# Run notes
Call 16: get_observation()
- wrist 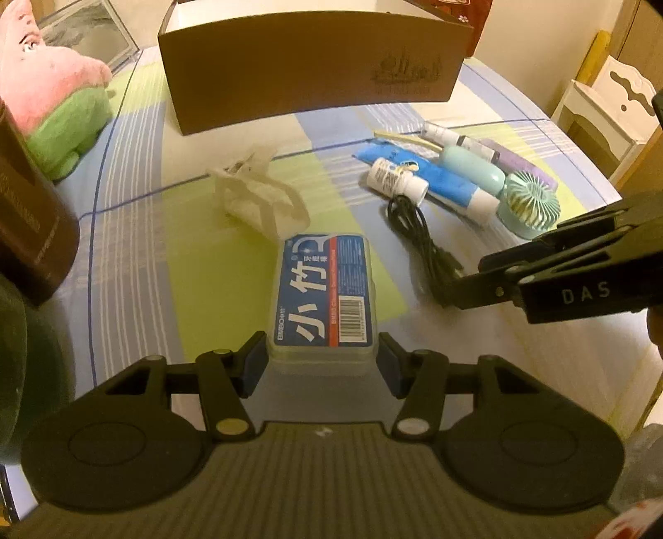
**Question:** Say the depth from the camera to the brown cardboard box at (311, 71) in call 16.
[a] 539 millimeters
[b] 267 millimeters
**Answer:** b

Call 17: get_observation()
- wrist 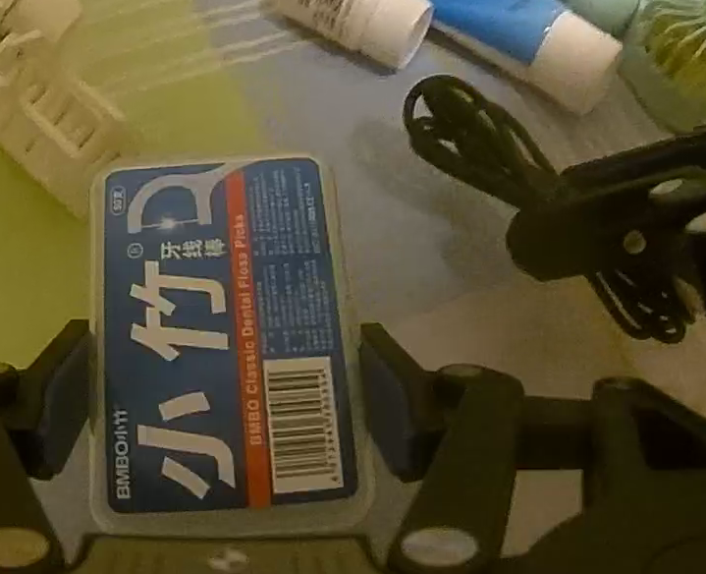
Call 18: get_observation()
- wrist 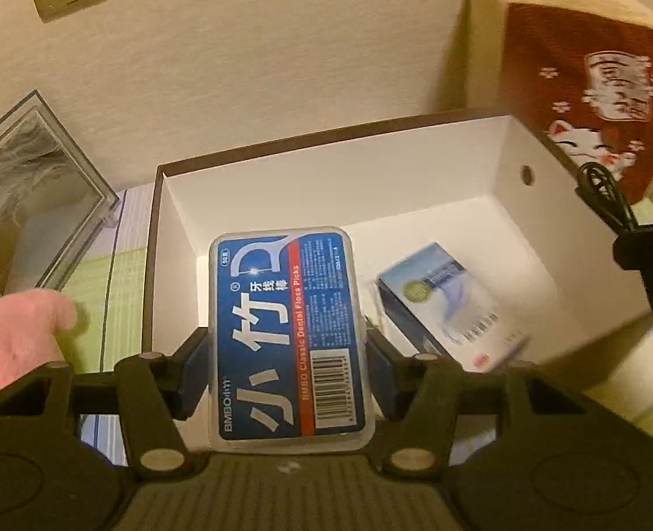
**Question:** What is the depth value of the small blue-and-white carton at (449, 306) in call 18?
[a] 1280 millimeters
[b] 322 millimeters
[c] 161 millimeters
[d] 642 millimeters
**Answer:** b

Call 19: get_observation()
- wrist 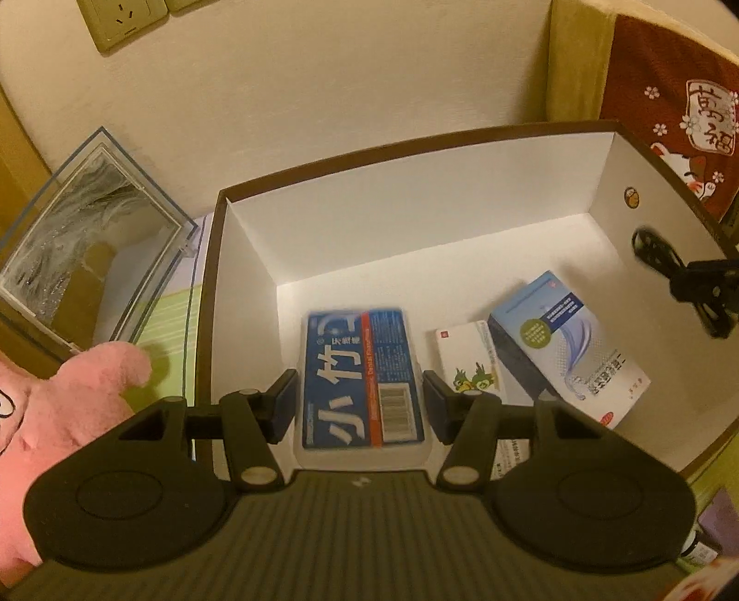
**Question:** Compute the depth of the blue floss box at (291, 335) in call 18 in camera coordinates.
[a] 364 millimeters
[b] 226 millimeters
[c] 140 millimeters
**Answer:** c

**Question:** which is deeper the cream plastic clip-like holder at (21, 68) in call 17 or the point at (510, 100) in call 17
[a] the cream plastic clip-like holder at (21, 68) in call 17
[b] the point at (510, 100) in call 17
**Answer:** b

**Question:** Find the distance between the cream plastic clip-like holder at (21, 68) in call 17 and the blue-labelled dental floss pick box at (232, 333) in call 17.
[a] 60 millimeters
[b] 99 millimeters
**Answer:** b

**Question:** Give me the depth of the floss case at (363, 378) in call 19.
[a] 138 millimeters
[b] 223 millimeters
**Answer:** a

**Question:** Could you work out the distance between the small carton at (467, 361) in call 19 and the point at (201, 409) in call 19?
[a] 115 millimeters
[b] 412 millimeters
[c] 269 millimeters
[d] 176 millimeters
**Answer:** d

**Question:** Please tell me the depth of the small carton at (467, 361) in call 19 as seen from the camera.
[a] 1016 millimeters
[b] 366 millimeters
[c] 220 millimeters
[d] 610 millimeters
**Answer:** c

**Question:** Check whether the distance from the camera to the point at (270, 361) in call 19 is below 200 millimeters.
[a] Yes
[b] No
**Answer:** b

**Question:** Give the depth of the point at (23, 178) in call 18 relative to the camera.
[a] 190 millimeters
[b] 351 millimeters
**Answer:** b

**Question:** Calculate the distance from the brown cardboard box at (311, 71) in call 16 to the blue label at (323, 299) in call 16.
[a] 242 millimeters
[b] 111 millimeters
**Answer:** a

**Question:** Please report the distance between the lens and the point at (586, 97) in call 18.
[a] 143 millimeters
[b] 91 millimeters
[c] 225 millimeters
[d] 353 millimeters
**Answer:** d

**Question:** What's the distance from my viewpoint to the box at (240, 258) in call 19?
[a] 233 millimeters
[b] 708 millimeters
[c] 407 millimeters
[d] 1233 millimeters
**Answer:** a

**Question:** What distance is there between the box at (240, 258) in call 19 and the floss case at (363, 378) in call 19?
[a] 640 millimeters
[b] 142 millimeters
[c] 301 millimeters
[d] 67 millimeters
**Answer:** b

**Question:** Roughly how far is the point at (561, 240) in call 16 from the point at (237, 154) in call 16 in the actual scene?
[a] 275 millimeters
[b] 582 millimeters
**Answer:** a

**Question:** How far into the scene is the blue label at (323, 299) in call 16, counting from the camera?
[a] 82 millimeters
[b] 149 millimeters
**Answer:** b

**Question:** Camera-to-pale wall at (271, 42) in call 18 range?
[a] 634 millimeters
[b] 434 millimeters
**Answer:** b

